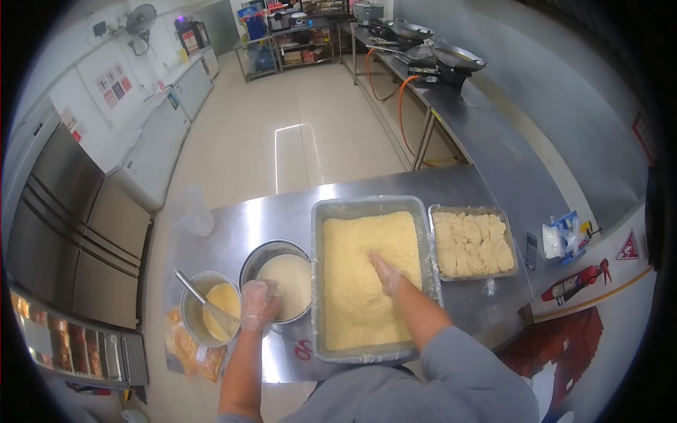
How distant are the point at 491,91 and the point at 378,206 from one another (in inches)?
54.20

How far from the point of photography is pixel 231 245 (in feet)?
2.709

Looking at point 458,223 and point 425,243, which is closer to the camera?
point 425,243

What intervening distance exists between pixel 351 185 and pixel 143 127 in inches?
107.78

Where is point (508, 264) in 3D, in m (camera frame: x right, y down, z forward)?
(0.678, 0.189, 0.611)

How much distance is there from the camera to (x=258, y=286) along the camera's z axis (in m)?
0.522

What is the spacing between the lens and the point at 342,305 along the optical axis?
0.577 meters

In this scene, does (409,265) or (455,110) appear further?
(455,110)

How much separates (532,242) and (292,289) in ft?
3.446

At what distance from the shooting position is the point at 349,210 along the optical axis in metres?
0.670

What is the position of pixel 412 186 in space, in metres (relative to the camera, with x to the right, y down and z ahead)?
(0.348, -0.124, 0.880)

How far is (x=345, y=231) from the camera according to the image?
0.697 meters

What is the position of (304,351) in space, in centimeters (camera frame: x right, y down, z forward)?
(-8.2, 41.8, 56.9)

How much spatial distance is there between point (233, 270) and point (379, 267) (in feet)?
1.791

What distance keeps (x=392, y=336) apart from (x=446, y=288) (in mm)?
236

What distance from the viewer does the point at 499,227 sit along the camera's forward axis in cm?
69.2

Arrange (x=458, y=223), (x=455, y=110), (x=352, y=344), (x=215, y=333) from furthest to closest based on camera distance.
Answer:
(x=455, y=110) > (x=458, y=223) > (x=215, y=333) > (x=352, y=344)

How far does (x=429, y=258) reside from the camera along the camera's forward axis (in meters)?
0.555

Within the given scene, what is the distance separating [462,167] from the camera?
884 mm

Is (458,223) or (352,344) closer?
(352,344)

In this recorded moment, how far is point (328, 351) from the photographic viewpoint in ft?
1.581

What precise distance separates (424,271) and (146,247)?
2479 millimetres

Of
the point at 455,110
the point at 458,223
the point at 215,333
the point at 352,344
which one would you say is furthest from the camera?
the point at 455,110
